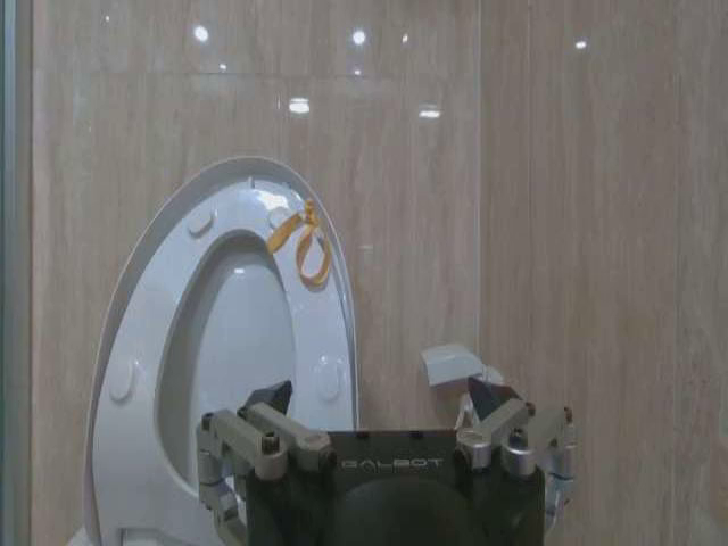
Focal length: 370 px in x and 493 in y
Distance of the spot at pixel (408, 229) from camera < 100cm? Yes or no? yes
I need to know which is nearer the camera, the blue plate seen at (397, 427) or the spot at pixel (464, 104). no blue plate in this image
